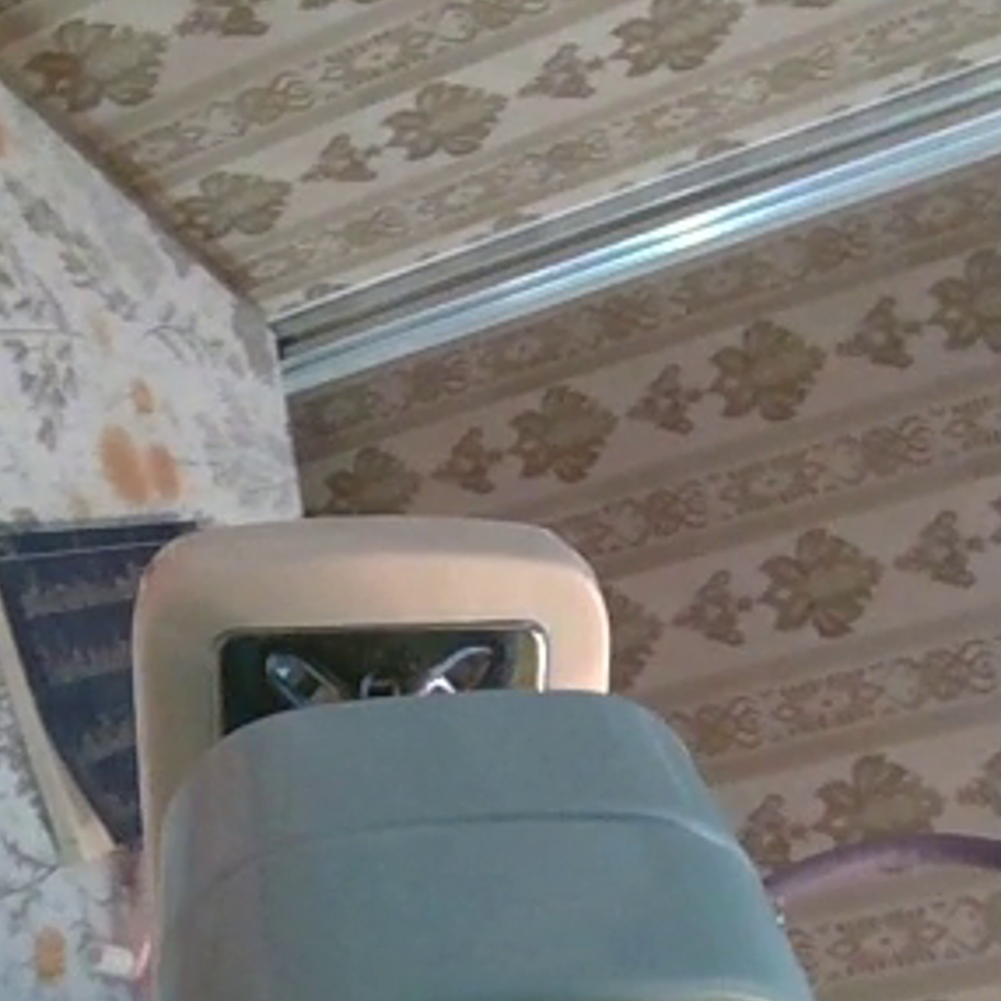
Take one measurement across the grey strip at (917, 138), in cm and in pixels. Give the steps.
Physical span ≈ 5.0 cm
Opposite edges: (903, 97), (931, 176)
Span in pixels = √((931 - 903)² + (176 - 97)²) = 84 px
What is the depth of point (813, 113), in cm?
82.0
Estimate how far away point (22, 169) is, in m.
0.627
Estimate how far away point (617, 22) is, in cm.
71.8
